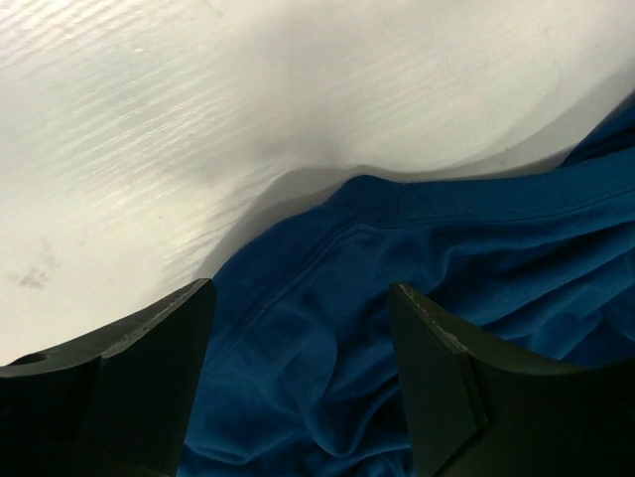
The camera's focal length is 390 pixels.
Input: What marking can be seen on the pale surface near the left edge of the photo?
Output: There is a faint greyish smudge on the pale surface.
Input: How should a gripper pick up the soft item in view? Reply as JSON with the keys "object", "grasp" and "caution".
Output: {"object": "blue cloth", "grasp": "pinch a raised fold or the hemmed edge between the fingers", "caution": "lift slowly so the fabric does not slip or snag"}
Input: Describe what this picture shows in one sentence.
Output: Two dark gripper fingers reach in over a crumpled blue piece of fabric with stitched seams, lying on a pale, shiny surface.
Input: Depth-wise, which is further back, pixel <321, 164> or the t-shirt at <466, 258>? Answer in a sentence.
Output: The t-shirt at <466, 258> is further away.
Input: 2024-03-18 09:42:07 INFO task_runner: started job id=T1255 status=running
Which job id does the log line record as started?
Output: The log line records job id T1255.
